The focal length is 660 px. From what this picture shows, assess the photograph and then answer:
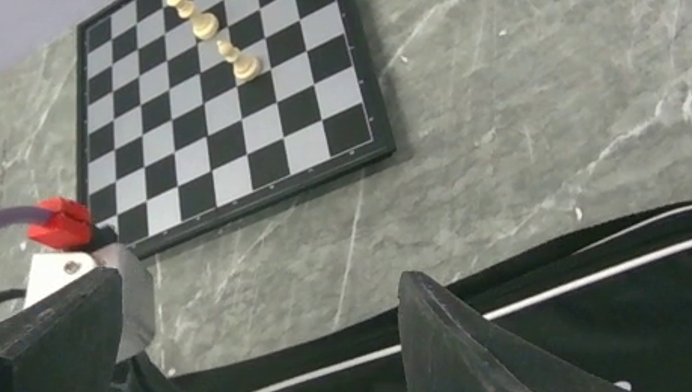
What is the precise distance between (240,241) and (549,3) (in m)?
0.297

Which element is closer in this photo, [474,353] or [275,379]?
[474,353]

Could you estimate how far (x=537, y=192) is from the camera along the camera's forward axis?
0.445 metres

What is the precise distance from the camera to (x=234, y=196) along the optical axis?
1.738 feet

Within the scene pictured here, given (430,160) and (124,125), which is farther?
(124,125)

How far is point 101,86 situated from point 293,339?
35.4cm

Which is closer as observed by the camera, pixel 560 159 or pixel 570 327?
pixel 570 327

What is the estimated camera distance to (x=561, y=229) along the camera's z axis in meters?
0.430

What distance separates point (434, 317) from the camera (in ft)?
0.377

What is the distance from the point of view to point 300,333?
0.481 metres

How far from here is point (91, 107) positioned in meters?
0.655

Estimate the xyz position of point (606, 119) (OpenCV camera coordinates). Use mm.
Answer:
(168, -49, 443)

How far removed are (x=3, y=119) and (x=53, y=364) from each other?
762 mm

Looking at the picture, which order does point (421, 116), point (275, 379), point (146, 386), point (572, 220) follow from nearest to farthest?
point (146, 386) < point (275, 379) < point (572, 220) < point (421, 116)

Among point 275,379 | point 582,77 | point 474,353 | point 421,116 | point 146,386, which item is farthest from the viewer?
point 421,116

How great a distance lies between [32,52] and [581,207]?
0.672 metres

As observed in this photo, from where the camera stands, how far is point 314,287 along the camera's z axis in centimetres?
49.1

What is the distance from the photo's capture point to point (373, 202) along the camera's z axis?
49.6 cm

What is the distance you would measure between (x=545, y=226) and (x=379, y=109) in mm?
148

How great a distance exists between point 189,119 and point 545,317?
0.375 meters

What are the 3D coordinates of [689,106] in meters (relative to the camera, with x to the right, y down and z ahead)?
(0.210, -0.055, 0.424)

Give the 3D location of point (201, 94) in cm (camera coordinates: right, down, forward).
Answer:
(-13.3, -9.3, 58.8)

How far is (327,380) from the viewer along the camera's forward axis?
332 millimetres
